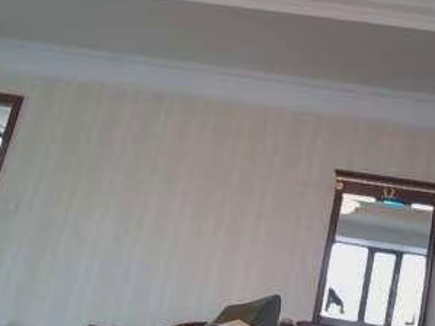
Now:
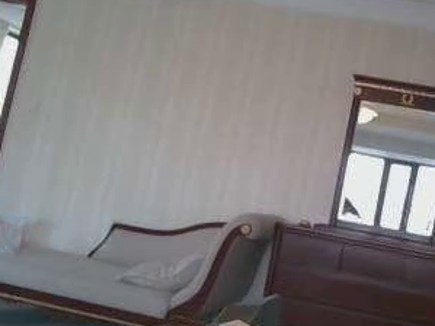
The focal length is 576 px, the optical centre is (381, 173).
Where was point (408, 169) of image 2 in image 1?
[392, 258]
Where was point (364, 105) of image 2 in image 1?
[346, 198]
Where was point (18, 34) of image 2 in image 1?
[2, 133]
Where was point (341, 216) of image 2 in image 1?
[324, 312]
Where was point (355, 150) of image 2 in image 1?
[339, 240]
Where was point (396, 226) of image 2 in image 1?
[381, 321]
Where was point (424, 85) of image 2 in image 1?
[404, 178]
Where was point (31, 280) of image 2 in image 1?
out of view
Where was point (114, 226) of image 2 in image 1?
out of view
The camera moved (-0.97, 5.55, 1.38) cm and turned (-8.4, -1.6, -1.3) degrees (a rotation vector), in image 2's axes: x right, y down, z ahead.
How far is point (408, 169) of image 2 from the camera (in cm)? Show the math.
Match in image 1: (392, 258)
Lens distortion: small
Without the rotation = (392, 258) rotated by (8.4, 1.6, 1.3) degrees = (407, 173)
Parallax in y = 173 − 169 = 4 px, too small to triangulate
Depth ≈ 367.6 cm
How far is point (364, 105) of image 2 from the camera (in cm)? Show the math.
Match in image 1: (346, 198)
Lens distortion: small
Without the rotation = (346, 198) rotated by (8.4, 1.6, 1.3) degrees = (362, 113)
Parallax in y = 113 − 105 = 8 px, too small to triangulate
Depth ≈ 373.0 cm
